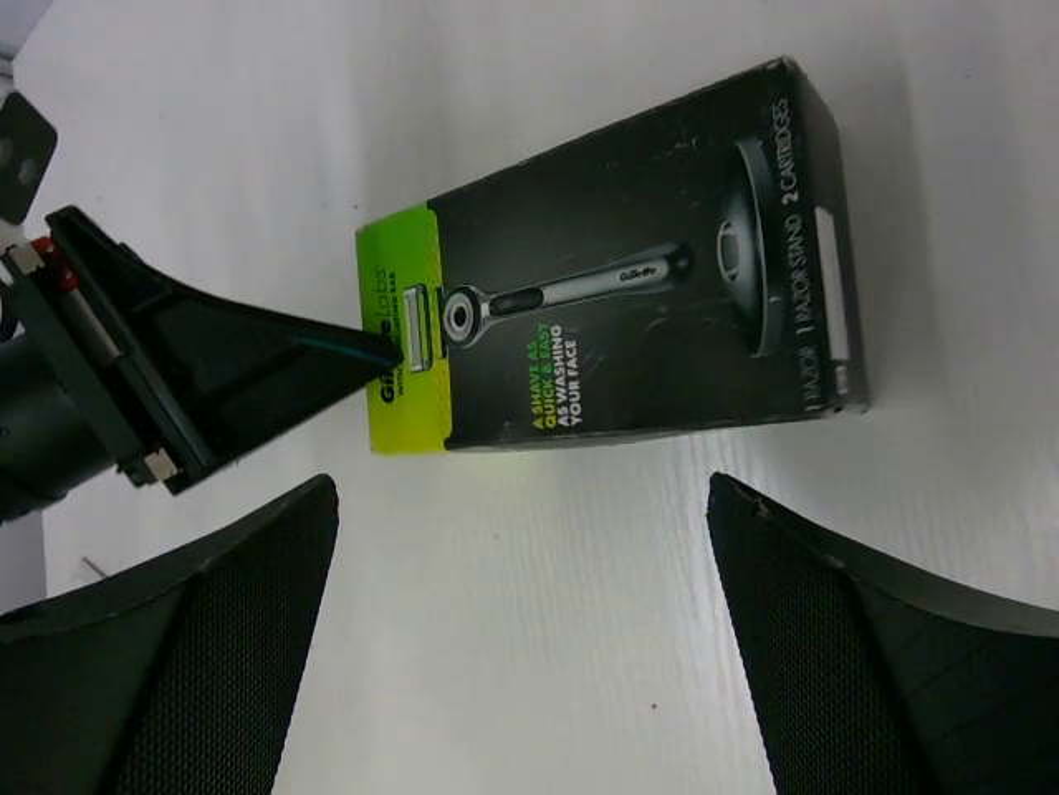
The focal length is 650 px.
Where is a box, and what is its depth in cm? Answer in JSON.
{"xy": [646, 280], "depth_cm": 19.2}
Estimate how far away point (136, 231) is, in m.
0.53
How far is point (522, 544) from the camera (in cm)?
28.8
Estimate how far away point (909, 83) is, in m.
0.20
